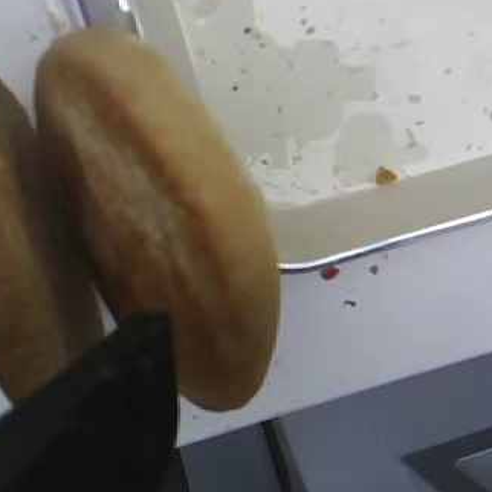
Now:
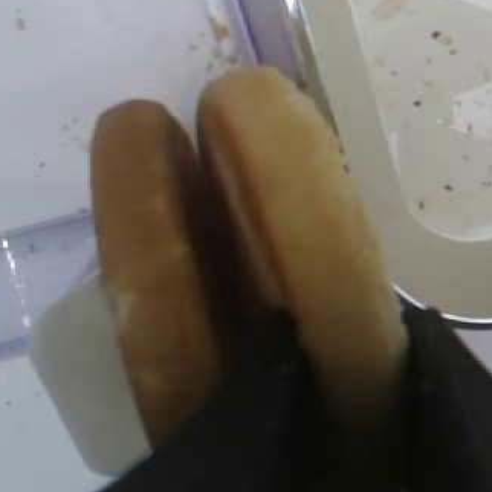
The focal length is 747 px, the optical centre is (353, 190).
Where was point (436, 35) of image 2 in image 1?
[247, 31]
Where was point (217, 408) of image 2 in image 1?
on the gripper
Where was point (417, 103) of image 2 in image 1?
[235, 88]
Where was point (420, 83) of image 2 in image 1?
[236, 71]
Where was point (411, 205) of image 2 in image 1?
hidden
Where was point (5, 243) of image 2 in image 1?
out of view
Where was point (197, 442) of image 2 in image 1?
on the gripper
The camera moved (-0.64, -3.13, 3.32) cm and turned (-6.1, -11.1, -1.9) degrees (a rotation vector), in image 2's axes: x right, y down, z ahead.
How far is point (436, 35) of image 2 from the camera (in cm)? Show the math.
Same point in image 1: (247, 31)
Lens distortion: small
Corrected for the turn = (247, 31) rotated by (6.1, 11.1, 1.9) degrees = (398, -54)
Parallax in y = -54 - 35 = -89 px
Pixels from centre = -54 - 190 = -244 px
Depth = (focal length * move down - pixels from centre * move ahead) / parallax = (747 * (-3.13) - (-244) * 3.32) / (-89) = (-2338.11 - (-810.08)) / (-89) = -1528.03 / (-89) = 17.2 cm
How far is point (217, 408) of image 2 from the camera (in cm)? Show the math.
Same point in image 1: it moves with the camera, so can't triangulate
Estimated depth ≈ 8.6 cm
